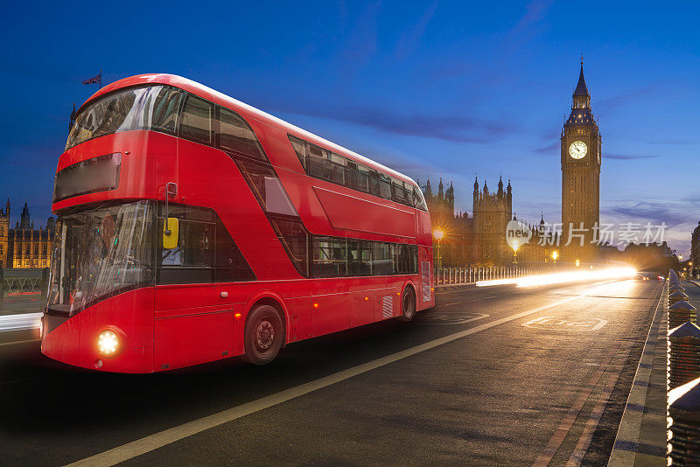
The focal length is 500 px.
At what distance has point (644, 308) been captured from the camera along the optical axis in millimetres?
18391

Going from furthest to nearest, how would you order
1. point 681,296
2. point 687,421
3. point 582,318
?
point 582,318, point 681,296, point 687,421

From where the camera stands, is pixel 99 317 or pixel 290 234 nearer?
pixel 99 317

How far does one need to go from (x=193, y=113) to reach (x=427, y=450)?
504cm

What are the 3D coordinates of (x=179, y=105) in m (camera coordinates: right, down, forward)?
(-2.22, -1.67, 6.51)

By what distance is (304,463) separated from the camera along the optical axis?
4.04 meters

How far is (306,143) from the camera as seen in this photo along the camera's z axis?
915cm

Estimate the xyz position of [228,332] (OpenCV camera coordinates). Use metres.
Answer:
(-1.70, 1.39, 7.00)

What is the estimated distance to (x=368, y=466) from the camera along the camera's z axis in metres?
3.99

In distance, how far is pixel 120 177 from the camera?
6.03 m

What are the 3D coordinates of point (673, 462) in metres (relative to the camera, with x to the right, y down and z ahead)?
(1.65, 1.17, 2.55)

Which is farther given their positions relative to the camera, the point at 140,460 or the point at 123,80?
the point at 123,80

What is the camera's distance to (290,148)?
8.59 meters

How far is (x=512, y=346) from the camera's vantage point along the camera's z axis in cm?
962

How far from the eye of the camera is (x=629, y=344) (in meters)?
10.1

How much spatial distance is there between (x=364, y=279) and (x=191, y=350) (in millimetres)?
5100

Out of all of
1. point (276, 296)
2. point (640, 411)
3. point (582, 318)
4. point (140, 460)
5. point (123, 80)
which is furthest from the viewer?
point (582, 318)

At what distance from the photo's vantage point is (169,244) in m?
5.97

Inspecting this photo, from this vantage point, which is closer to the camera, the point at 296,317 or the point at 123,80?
the point at 123,80

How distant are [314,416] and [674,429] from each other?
3.58 m

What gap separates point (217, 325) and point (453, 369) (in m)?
3.59

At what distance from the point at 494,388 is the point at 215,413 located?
11.6 ft

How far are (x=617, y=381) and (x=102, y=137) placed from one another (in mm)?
7644
